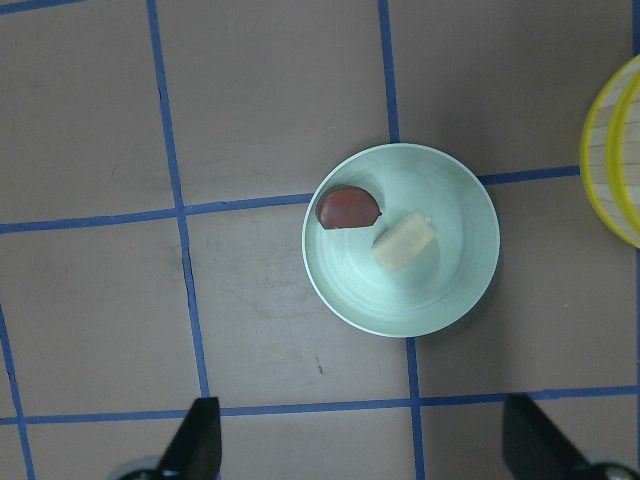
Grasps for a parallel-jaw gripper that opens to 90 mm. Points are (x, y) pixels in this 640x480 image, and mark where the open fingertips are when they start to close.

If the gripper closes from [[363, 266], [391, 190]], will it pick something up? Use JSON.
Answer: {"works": false, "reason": "slips"}

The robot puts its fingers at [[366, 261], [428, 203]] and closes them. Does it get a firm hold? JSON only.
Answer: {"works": true}

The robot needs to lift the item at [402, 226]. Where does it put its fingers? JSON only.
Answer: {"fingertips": [[396, 276], [410, 204]]}

